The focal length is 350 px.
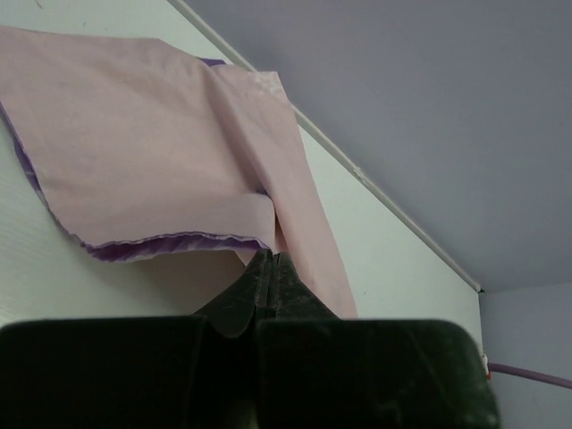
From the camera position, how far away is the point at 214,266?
14.22 inches

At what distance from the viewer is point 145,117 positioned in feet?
1.101

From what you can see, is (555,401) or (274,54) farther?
(555,401)

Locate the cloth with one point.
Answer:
[152, 161]

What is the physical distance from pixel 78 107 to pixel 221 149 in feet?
0.433

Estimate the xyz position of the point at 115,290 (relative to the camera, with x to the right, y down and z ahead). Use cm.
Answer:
(-14.4, 5.9, 28.9)

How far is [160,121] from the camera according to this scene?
0.344 m

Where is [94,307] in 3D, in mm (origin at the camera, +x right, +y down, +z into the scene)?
(-154, 69, 274)

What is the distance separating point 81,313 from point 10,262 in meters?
0.061

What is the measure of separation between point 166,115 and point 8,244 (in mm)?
176

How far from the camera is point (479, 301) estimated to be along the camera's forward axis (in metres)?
0.900

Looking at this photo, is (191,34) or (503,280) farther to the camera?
(503,280)

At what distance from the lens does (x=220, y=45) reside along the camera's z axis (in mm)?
475

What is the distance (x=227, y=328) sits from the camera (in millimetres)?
71

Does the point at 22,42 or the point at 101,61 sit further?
the point at 101,61

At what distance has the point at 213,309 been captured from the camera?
8.5 centimetres

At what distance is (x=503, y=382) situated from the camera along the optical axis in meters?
0.783

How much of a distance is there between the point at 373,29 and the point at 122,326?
489 mm
